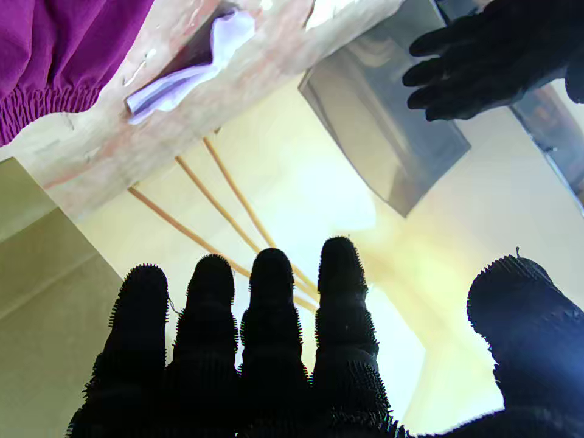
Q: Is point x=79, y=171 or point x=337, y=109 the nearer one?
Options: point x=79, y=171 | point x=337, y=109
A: point x=79, y=171
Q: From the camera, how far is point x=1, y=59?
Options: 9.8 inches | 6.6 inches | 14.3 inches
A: 6.6 inches
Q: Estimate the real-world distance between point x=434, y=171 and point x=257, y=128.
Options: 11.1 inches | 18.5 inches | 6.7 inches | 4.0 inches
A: 18.5 inches
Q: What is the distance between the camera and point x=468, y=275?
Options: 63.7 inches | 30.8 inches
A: 30.8 inches
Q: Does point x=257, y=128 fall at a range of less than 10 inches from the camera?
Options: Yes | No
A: No
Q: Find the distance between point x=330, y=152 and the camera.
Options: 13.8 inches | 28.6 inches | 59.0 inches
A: 28.6 inches
